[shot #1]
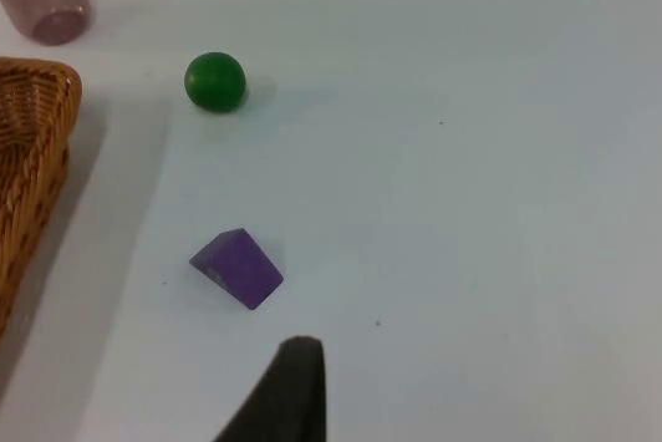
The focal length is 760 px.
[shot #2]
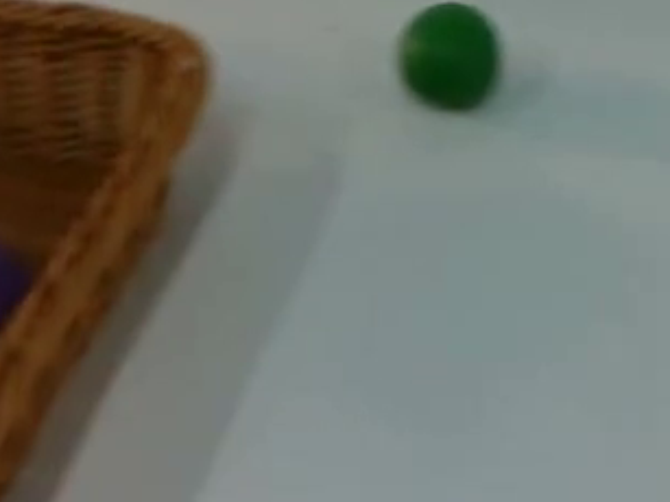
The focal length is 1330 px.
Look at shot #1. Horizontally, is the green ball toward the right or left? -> left
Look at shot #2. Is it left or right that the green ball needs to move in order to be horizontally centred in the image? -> left
